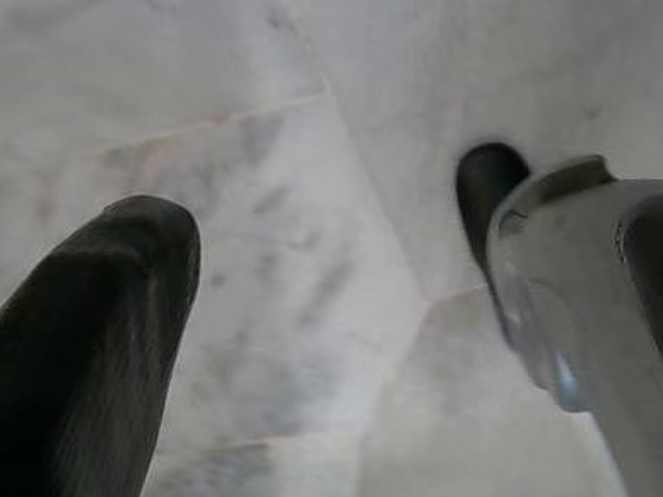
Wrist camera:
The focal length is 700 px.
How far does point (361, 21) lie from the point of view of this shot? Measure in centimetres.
about 58.2 cm
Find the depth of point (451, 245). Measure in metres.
about 0.627 m
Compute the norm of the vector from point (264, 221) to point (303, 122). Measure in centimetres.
about 9.9 cm
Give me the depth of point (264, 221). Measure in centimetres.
about 64.5 cm
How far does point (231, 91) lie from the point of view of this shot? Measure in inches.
about 24.2 in
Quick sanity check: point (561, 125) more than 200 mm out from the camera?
yep
